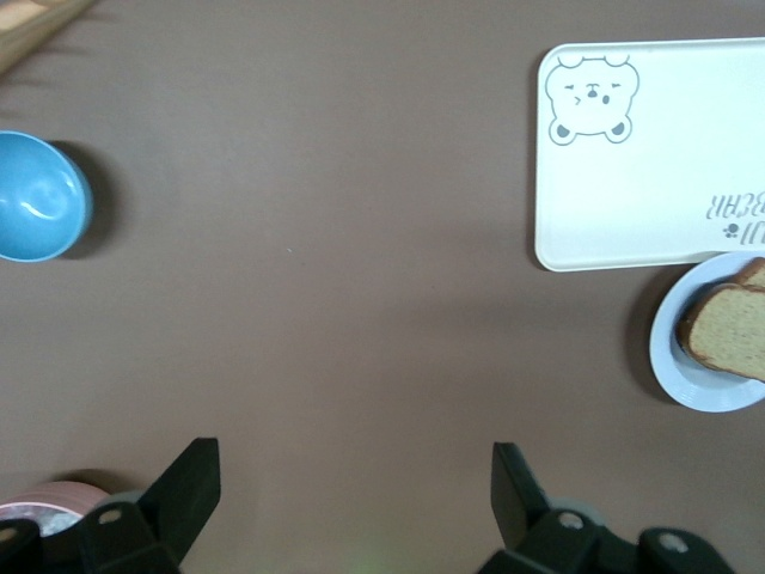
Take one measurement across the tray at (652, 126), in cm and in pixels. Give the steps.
Actual size: about 26.8 cm
Opposite edges: (650, 42), (650, 264)
Apparent size = 264 - 42 = 222 px
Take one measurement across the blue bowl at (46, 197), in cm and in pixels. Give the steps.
Actual size: about 12.5 cm
Opposite edges: (46, 142), (46, 260)
Apparent size = 260 - 142 = 118 px
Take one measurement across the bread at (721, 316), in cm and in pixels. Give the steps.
Actual size: about 10.9 cm
Opposite edges: (721, 285), (721, 370)
Apparent size = 370 - 285 = 85 px
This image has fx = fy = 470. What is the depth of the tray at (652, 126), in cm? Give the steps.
Depth = focal length * actual size / apparent size = 470 * 26.8 / 222 = 56.7 cm
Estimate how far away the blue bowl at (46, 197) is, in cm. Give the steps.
Depth = focal length * actual size / apparent size = 470 * 12.5 / 118 = 49.8 cm
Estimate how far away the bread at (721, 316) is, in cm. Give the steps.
Depth = focal length * actual size / apparent size = 470 * 10.9 / 85 = 60.3 cm
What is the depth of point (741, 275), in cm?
57.5
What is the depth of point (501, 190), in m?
0.57
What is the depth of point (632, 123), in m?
0.56
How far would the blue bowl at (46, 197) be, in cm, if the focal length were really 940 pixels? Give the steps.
Depth = focal length * actual size / apparent size = 940 * 12.5 / 118 = 99.6 cm
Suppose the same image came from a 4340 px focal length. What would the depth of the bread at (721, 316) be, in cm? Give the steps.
Depth = focal length * actual size / apparent size = 4340 * 10.9 / 85 = 556.5 cm
